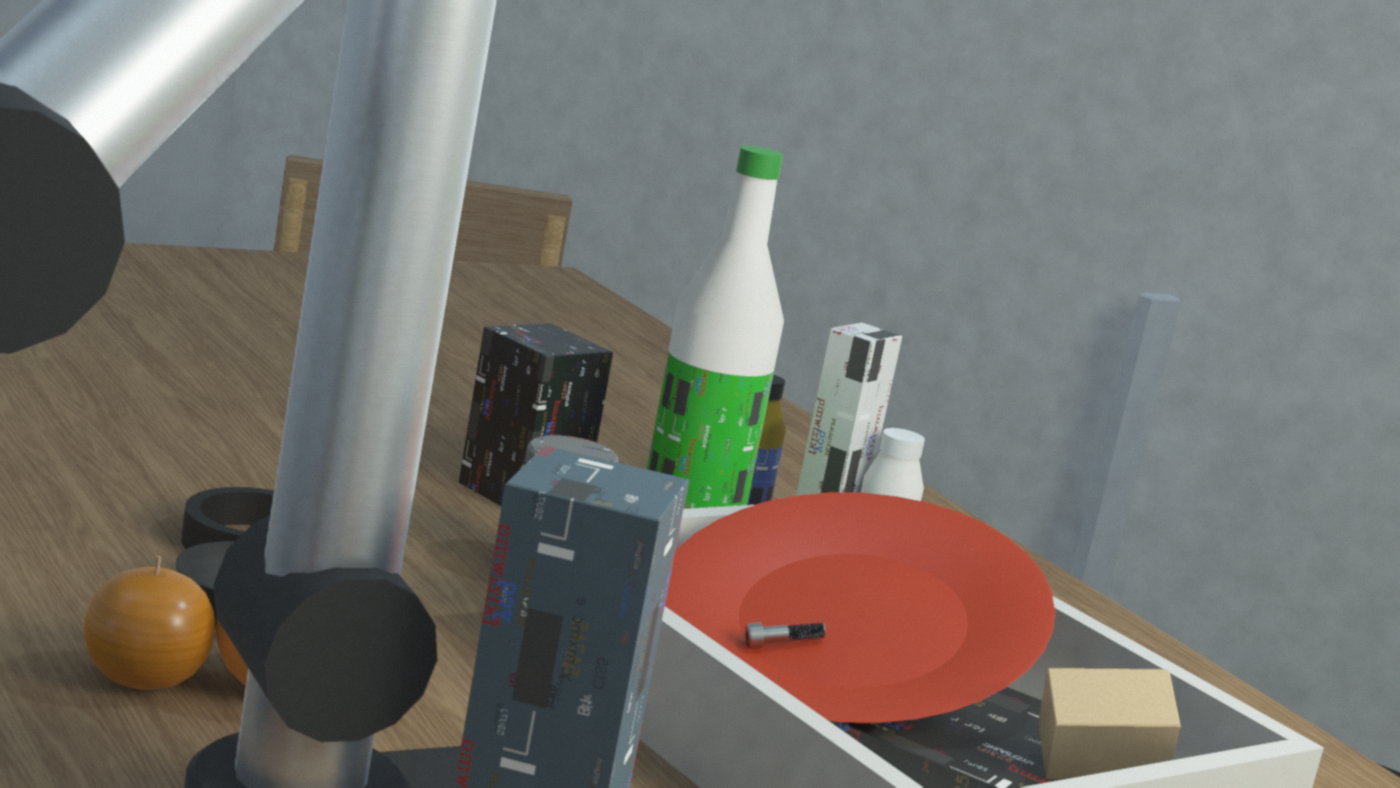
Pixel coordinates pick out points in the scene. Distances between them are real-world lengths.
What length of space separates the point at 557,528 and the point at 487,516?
23.82 inches

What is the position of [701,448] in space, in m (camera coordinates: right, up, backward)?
(0.001, -0.038, -1.497)

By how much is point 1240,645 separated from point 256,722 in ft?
10.725

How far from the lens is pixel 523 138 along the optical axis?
480.7cm

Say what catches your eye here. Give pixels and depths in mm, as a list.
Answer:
- bolt (781,633): 1290 mm

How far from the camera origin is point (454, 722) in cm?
122.1

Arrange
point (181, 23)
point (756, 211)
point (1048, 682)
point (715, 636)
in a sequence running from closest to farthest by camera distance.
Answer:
point (181, 23) → point (1048, 682) → point (715, 636) → point (756, 211)

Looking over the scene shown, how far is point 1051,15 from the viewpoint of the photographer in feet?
13.389

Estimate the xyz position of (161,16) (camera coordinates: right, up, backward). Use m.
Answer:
(-0.191, 0.134, -0.760)

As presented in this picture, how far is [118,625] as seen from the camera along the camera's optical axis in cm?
115.5

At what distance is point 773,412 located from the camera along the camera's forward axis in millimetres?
1600

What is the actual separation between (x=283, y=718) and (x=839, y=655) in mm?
408

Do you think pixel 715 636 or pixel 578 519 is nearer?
pixel 578 519

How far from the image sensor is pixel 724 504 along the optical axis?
1.514 m

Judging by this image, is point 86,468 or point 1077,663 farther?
point 86,468

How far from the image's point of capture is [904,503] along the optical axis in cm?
140.9

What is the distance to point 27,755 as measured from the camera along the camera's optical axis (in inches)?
42.99

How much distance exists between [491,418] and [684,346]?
18.1 centimetres
